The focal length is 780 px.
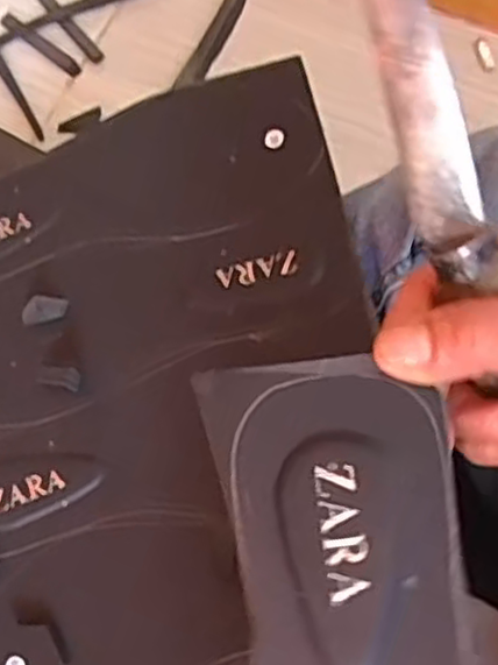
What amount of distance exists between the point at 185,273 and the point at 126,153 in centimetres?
8.8

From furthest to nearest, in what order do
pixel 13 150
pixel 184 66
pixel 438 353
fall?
pixel 184 66 → pixel 13 150 → pixel 438 353

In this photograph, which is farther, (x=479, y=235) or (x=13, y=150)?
(x=13, y=150)

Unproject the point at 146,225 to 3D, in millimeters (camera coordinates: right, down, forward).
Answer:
(-62, -60, 480)

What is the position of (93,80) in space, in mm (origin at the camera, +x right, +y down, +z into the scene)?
(-126, -194, 669)

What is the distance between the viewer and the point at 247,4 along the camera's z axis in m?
0.712

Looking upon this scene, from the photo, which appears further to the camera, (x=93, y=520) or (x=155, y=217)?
(x=155, y=217)

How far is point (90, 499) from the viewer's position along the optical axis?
419mm

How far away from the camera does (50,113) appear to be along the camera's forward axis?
650mm

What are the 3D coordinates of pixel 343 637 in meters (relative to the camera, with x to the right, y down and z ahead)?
(0.031, 0.099, 0.244)

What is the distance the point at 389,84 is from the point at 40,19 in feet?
1.706

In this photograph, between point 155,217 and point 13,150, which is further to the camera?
point 13,150

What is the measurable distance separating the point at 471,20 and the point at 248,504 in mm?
572

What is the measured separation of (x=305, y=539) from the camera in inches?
9.96

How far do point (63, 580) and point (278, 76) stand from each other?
317 mm

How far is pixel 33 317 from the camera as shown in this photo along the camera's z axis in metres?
0.462

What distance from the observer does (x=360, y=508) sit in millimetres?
253

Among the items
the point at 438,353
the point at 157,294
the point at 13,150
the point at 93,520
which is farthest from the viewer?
the point at 13,150

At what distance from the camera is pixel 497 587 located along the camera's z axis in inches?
17.27

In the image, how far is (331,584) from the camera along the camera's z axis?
0.248 metres

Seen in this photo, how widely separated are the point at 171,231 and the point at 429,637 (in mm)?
299

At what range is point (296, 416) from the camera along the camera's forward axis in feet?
0.874
